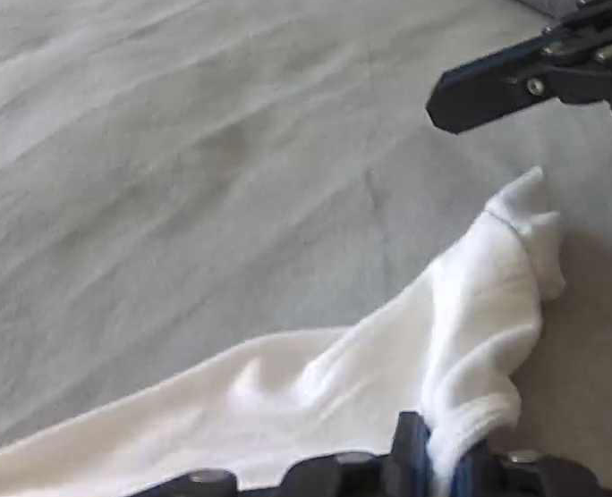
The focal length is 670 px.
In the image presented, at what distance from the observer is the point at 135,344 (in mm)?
211

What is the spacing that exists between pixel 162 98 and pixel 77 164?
5.6 cm

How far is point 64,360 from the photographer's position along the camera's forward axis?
20.8 cm

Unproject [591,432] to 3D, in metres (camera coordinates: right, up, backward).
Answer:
(0.080, -0.053, -0.173)

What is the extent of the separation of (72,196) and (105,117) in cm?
5.5

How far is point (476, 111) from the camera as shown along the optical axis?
0.681 ft

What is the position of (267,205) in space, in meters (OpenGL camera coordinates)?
(-0.015, 0.016, -0.255)

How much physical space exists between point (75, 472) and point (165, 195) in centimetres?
12.4

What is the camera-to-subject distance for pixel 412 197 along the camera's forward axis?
25.4 centimetres

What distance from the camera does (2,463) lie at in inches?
6.60

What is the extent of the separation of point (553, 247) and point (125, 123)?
0.196m

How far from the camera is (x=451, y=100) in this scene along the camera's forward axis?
210 millimetres

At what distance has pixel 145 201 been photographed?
26.1cm

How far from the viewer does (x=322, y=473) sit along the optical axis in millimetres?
99

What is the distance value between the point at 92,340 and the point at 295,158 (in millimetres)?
113

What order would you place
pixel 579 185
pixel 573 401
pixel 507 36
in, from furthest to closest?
pixel 507 36
pixel 579 185
pixel 573 401

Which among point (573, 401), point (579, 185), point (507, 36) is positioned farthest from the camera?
point (507, 36)

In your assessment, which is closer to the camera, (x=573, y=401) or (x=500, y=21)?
(x=573, y=401)

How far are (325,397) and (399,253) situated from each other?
7.5cm

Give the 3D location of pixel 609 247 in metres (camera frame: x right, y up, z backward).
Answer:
(0.112, 0.001, -0.230)

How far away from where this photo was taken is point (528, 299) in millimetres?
166

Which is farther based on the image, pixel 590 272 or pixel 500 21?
pixel 500 21

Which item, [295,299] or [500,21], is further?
[500,21]
